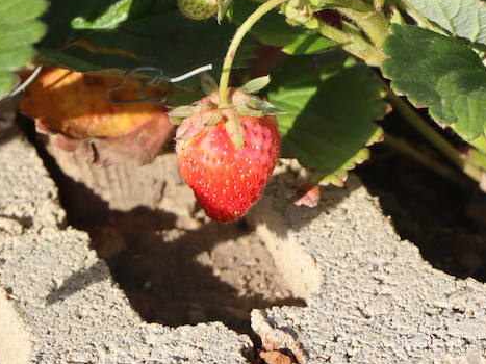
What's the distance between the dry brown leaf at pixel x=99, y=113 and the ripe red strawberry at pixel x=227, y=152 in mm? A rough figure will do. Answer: 88
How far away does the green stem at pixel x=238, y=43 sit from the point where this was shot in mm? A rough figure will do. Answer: 567
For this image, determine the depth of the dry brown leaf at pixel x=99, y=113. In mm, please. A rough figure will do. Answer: 637
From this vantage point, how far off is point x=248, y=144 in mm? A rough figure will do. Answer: 559
